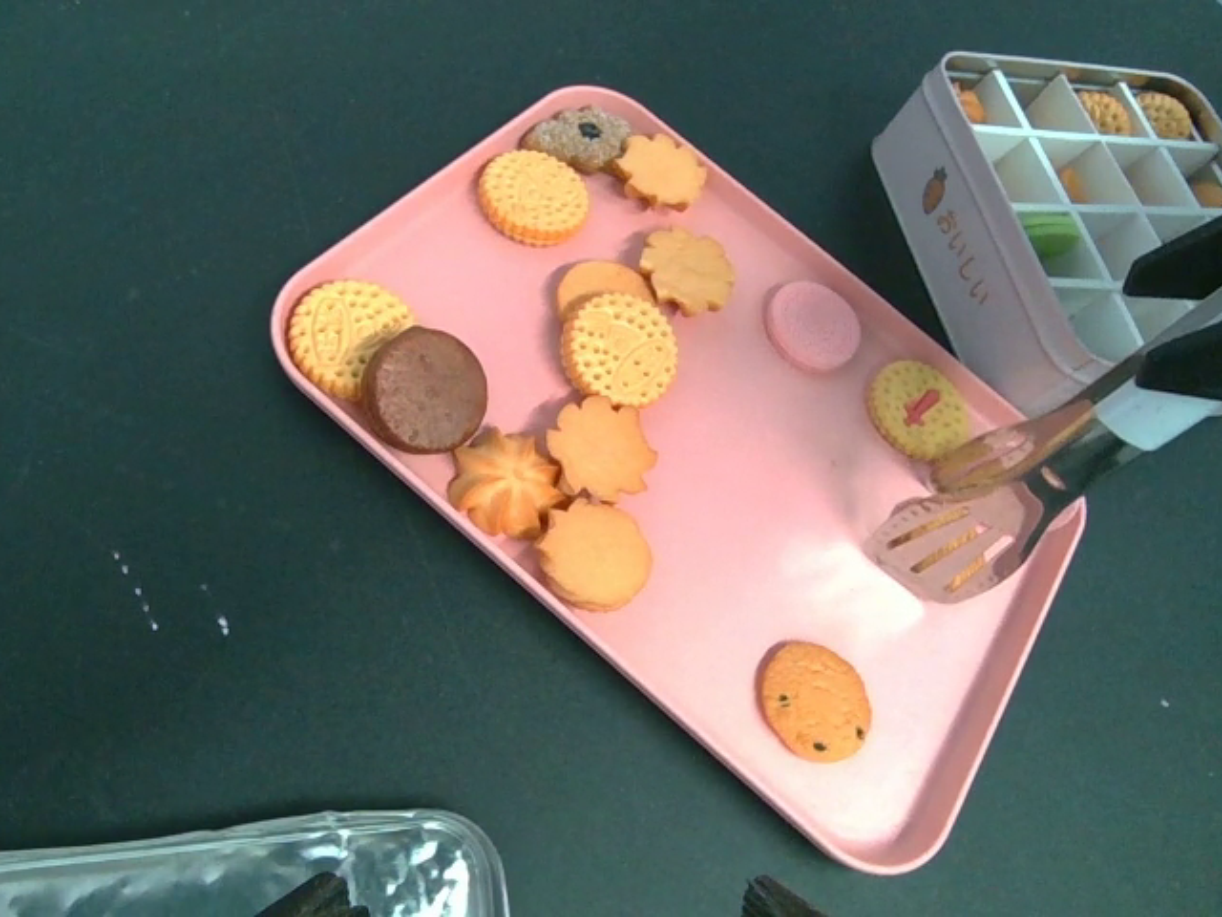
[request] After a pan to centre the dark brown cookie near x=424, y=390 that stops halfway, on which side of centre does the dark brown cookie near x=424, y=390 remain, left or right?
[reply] left
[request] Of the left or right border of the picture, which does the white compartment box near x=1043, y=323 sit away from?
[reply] left
